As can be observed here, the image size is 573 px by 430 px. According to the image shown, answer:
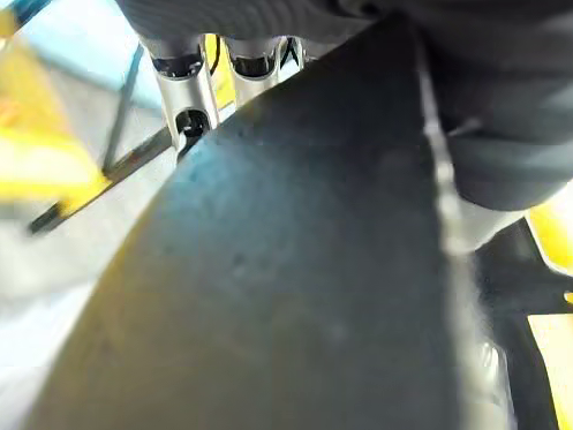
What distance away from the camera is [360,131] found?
0.193ft

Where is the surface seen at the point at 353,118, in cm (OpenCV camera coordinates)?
(1.1, -1.6, 6.1)

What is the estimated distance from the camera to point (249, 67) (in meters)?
0.126

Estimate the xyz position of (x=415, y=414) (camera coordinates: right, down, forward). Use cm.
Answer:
(1.4, 2.1, 3.8)

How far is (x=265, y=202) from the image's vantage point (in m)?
0.060

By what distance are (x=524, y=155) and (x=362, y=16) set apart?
38 mm

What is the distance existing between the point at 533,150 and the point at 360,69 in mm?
34

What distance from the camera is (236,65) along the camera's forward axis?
0.125m

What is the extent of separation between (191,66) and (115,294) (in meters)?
0.087

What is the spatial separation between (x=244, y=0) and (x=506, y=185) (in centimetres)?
6.2

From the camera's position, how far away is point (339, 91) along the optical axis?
0.066 meters

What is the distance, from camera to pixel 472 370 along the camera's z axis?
0.039 meters

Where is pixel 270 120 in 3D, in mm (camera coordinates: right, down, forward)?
(-3, -18, 69)

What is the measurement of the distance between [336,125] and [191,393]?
0.047 m

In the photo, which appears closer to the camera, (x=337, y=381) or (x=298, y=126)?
(x=337, y=381)

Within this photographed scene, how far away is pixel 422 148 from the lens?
53 mm

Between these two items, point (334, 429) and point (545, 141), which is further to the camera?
point (545, 141)

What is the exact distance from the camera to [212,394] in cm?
4.7

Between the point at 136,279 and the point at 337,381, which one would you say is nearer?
the point at 337,381

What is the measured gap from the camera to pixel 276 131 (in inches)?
2.65

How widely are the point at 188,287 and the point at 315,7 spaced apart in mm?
54
